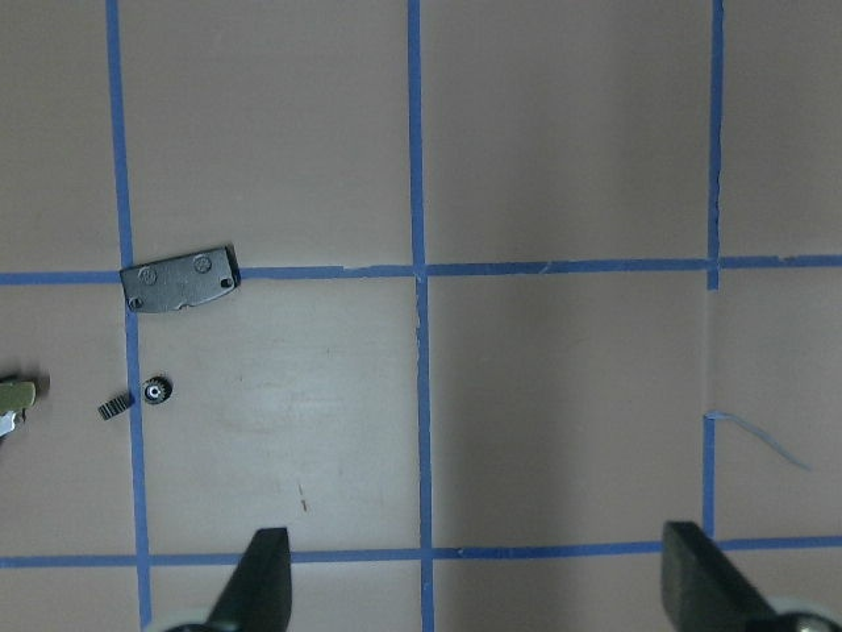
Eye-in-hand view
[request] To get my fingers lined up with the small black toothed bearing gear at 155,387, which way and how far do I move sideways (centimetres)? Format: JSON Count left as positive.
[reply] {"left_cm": 23.4}
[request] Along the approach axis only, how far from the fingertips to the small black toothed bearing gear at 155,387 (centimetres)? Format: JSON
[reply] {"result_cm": 33.3}
